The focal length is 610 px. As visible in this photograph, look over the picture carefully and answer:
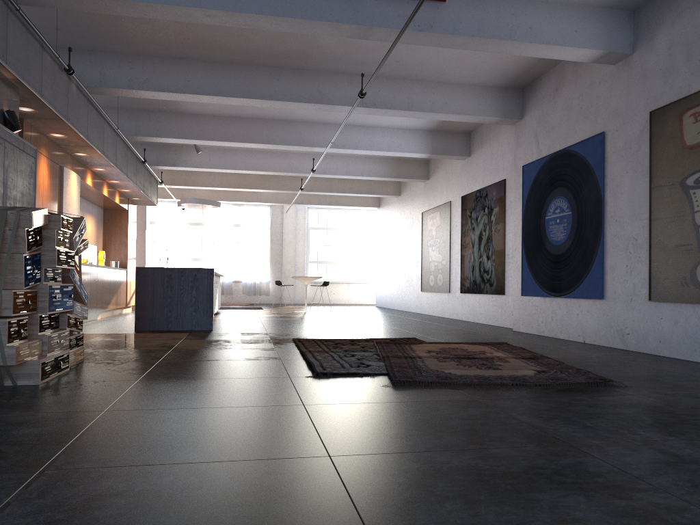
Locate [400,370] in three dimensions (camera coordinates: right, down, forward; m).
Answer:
(0.20, 0.76, 4.82)

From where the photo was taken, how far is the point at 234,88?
8.93 metres

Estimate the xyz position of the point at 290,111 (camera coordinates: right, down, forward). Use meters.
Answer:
(-1.60, -3.08, 11.32)

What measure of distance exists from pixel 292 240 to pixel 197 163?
8.94 meters

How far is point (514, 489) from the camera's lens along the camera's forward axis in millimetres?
2134

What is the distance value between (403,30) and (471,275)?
725 centimetres

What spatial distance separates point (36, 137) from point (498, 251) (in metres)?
7.63

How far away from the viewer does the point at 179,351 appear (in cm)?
641

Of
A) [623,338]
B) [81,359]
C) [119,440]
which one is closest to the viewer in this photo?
[119,440]

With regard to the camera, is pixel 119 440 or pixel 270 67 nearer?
pixel 119 440

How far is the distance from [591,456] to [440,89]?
7982 mm

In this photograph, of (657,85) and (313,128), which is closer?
(657,85)

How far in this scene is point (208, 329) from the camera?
935 centimetres

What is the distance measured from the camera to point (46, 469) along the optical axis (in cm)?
230

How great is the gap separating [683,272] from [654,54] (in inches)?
97.6

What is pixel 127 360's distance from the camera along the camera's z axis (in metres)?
5.57

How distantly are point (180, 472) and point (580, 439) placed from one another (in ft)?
5.90

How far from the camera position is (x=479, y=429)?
303 centimetres

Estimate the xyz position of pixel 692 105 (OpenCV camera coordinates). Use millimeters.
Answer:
(3197, -1720, 6121)

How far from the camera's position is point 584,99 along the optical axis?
8.11 meters

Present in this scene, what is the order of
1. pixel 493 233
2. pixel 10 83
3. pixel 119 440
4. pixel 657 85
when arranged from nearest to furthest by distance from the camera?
1. pixel 119 440
2. pixel 10 83
3. pixel 657 85
4. pixel 493 233

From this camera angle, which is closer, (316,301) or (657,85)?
(657,85)

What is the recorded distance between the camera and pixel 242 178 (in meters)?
17.4
